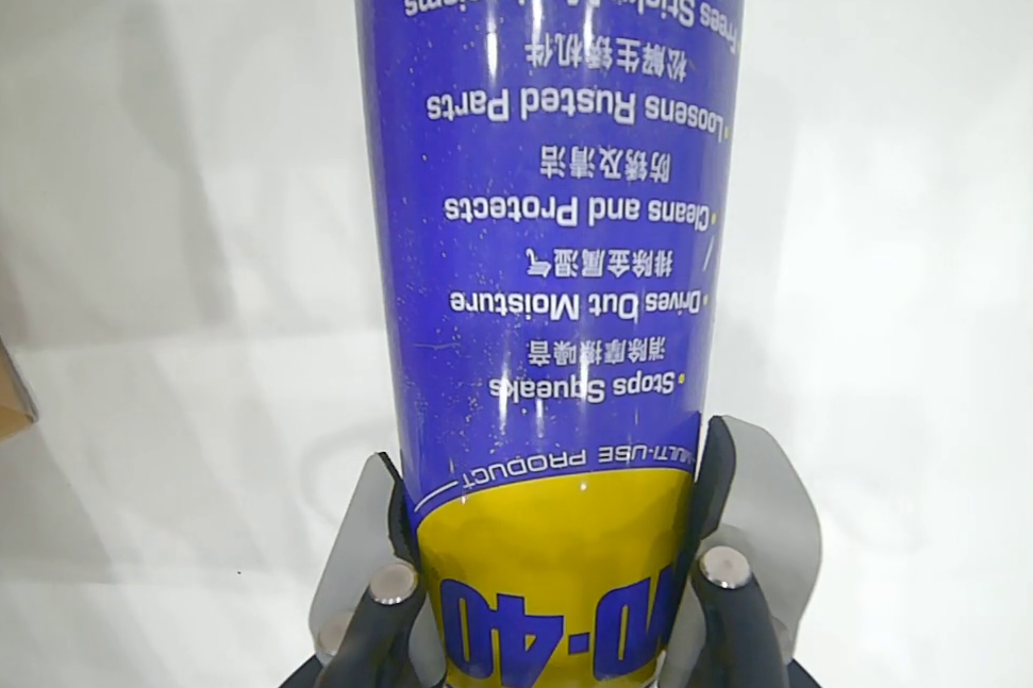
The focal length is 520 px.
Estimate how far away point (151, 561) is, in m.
0.231
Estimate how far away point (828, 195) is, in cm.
14.6
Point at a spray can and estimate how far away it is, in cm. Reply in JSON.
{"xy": [553, 184], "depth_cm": 6.8}
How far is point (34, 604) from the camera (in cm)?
25.1
